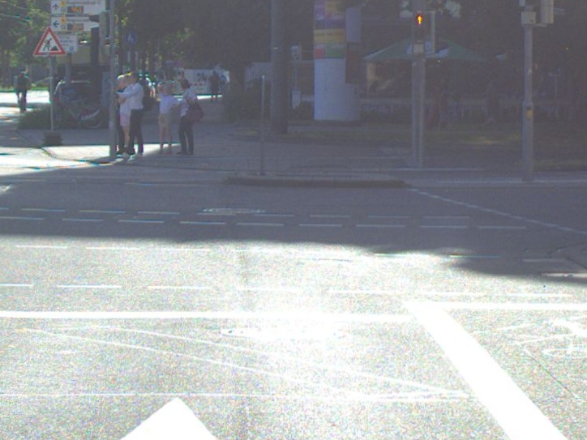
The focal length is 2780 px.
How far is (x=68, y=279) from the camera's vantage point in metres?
22.3

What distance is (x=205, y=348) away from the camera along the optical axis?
1638cm

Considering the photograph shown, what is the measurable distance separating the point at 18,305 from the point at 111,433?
7.24 m

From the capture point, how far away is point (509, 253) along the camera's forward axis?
90.4 ft

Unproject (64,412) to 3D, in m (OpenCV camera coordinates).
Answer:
(-1.08, 0.90, 13.06)

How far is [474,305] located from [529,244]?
865 cm

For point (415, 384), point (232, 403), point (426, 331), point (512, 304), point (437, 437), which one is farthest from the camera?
point (512, 304)

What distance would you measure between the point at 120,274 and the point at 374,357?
7.33 meters

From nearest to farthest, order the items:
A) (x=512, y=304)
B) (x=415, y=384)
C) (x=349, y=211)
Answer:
(x=415, y=384) < (x=512, y=304) < (x=349, y=211)

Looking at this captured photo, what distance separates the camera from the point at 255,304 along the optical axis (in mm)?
20003

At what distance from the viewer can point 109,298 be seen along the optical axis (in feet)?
67.3

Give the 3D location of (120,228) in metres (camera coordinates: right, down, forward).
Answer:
(-1.85, 0.09, 29.70)

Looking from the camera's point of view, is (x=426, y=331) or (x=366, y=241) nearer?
(x=426, y=331)

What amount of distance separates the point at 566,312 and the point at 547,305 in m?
0.79

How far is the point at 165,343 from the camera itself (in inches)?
658

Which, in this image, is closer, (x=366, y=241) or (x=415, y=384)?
(x=415, y=384)

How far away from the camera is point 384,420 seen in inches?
515

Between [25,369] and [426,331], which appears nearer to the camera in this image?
[25,369]

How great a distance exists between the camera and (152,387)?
14.3 meters

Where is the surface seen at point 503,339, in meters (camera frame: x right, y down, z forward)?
(1.33, 0.75, 17.67)

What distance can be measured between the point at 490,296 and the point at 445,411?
25.5ft

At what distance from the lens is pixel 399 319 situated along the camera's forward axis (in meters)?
19.0

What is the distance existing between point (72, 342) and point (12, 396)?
8.96 feet
